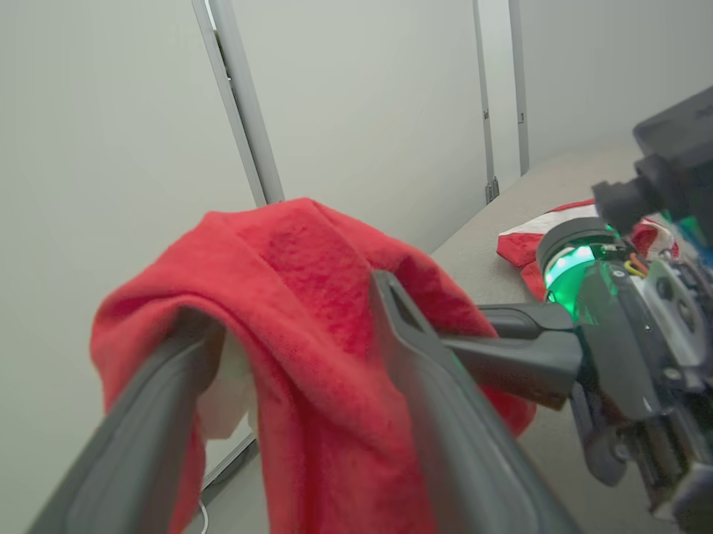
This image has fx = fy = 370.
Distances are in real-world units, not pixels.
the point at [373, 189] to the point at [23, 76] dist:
769 millimetres
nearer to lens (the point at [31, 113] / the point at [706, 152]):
the point at [706, 152]
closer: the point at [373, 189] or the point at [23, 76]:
the point at [23, 76]
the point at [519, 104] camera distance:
1446 millimetres
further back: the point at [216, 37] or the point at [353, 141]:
the point at [353, 141]
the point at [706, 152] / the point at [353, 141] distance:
872 millimetres
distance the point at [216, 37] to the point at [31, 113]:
332 millimetres
